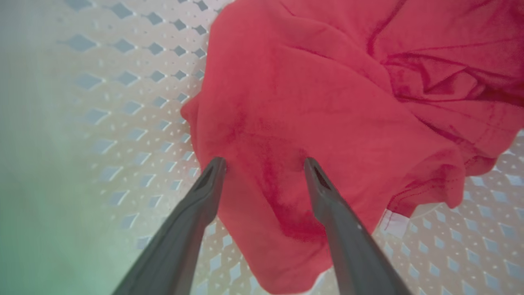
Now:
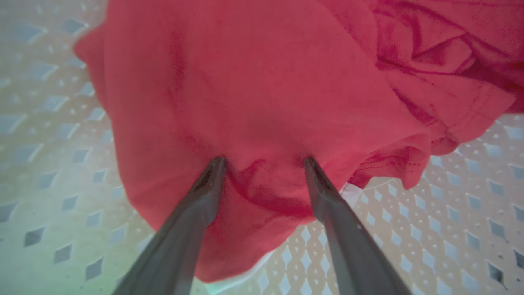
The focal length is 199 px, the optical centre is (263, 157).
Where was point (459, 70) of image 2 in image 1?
[470, 96]
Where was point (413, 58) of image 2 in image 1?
[425, 92]
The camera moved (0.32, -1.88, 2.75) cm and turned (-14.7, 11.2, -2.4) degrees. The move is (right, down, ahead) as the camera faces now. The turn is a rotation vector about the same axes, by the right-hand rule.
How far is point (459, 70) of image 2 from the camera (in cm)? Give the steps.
In image 1: (470, 96)
Lens distortion: too large to triangulate
Depth: about 10.2 cm
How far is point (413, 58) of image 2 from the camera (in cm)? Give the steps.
In image 1: (425, 92)
Lens distortion: too large to triangulate
Depth: about 10.5 cm
